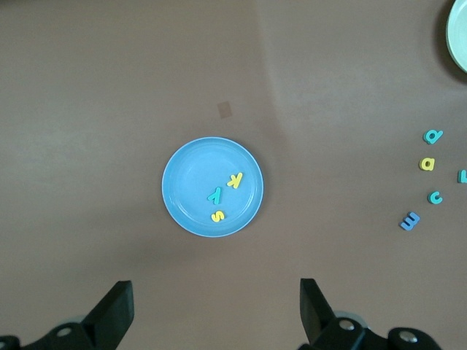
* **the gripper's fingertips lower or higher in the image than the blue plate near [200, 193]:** lower
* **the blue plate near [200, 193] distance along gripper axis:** 16.1 in
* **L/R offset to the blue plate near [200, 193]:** left: 2.5 in
